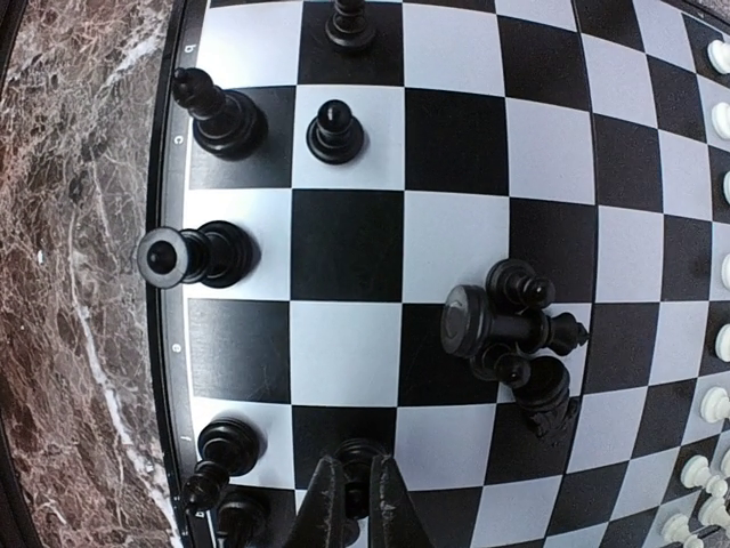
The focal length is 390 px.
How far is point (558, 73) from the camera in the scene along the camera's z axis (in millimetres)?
105

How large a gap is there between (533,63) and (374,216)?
0.242 feet

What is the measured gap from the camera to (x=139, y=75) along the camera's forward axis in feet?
0.393

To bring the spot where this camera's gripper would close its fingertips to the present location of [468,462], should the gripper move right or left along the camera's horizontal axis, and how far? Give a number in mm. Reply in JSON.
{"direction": "right", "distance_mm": 37}

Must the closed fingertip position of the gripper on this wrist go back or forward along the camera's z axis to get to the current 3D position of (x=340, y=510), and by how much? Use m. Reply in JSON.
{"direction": "back", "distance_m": 0.022}

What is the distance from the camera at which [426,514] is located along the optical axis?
115 millimetres

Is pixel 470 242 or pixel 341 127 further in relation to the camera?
pixel 470 242

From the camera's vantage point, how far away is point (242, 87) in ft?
0.344

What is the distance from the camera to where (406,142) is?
106 mm

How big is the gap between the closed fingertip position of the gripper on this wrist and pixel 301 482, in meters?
0.031

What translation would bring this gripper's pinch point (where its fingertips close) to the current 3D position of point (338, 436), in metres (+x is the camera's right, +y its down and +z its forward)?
(-0.005, -0.003, 0.019)

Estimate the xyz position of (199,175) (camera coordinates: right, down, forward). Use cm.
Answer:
(-4.6, -2.9, 10.7)

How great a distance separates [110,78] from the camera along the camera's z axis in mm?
120

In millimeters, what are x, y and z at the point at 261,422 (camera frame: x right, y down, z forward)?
(-28, 45, 112)

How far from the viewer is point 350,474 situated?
0.092 meters

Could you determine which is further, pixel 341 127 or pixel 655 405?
pixel 655 405

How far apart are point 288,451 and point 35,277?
12.4 cm

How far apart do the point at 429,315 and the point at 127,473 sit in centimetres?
13.9

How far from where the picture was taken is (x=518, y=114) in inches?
4.18

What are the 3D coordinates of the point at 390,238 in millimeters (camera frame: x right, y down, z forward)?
(10, -10, 108)

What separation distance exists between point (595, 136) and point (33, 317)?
0.738ft

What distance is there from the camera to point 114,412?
0.424 feet

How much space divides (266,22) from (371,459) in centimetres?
13.3

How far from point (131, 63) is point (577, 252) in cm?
17.4

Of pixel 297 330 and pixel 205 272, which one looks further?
pixel 297 330
